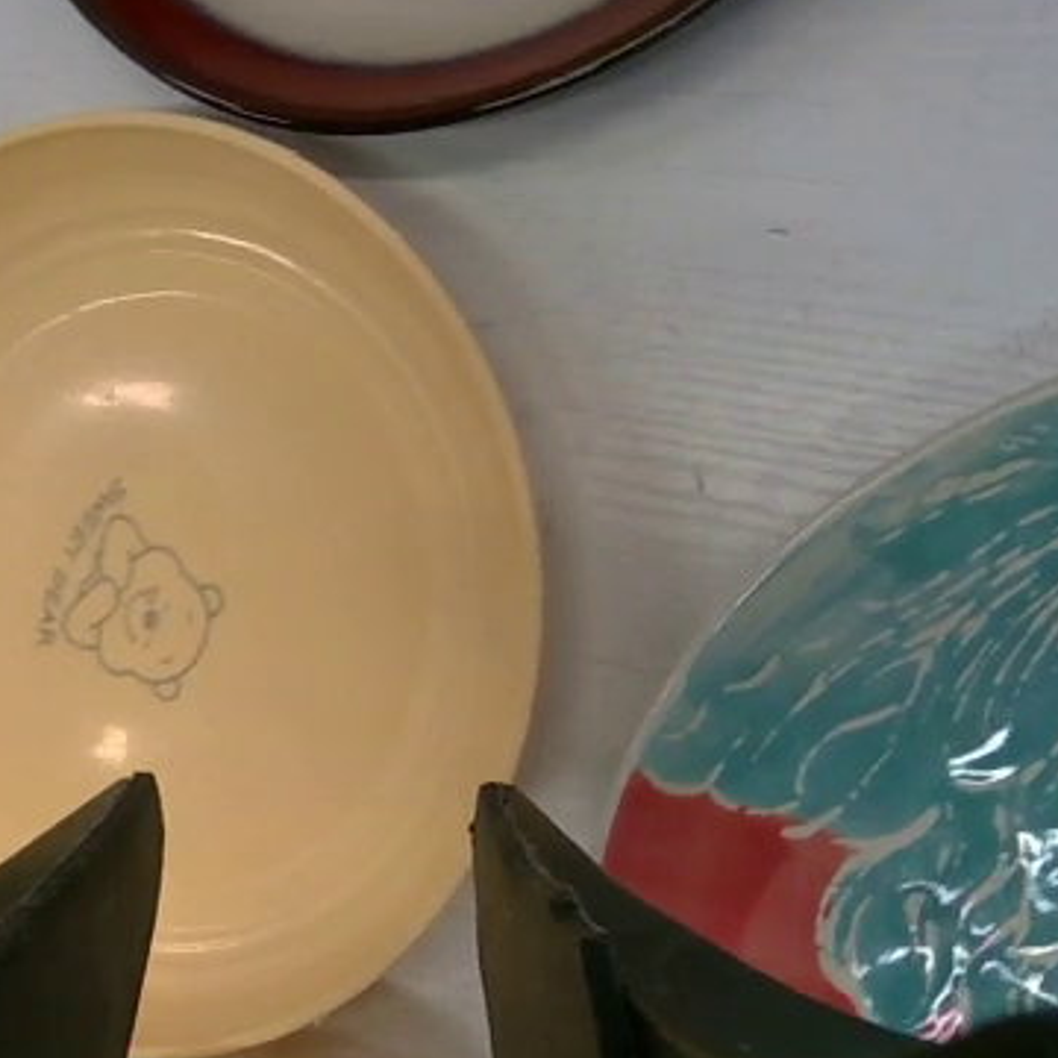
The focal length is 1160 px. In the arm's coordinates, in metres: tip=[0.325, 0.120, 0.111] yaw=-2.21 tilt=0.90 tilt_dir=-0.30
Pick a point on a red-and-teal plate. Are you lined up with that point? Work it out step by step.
Red-and-teal plate: pixel (1009, 753)
Spot straight below the gripper: (511, 738)
Error right in the picture: about 0.090 m
Error up in the picture: about 0.002 m
Picture right, in the arm's axes = (cos(yaw), sin(yaw)) = (cos(-2.21), sin(-2.21)) = (-0.597, -0.803)
Picture up, in the arm's axes = (-sin(yaw), cos(yaw)) = (0.803, -0.597)
Move = error right * picture right + error up * picture up = 0.090 * (-0.597, -0.803) + 0.002 * (0.803, -0.597) = (-0.052, -0.073) m
Goal = tip + move = (0.325, 0.120) + (-0.052, -0.073) = (0.273, 0.047) m
Distance to move = sqrt((-0.052)^2 + (-0.073)^2) = 0.090 m
Lined up (within 0.02 m)? 0.090 >= 0.02, so no
